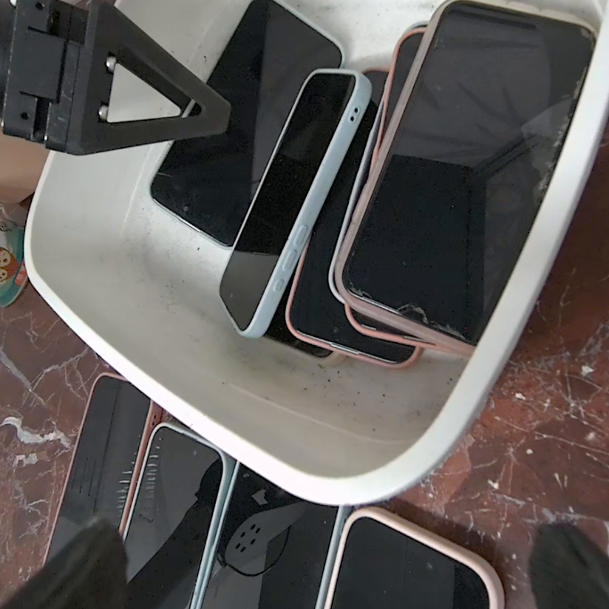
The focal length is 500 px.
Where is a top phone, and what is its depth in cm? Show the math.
Position in the image: (212, 168)
Edges: (183, 219), (304, 19)
Apparent size = sqrt((304 - 183)^2 + (219 - 19)^2) = 234 px
Real size ≈ 15.1 cm
Distance = focal length * real size / apparent size = 500 * 15.1 / 234 = 32.3 cm
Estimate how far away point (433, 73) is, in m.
0.24
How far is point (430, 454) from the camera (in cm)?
16.0
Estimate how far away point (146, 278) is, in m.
0.39
